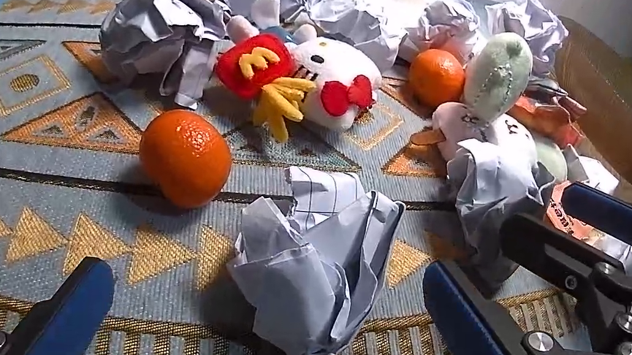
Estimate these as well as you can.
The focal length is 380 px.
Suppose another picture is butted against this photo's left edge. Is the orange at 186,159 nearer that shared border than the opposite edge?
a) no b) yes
b) yes
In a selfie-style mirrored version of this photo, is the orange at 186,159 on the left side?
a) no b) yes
a) no
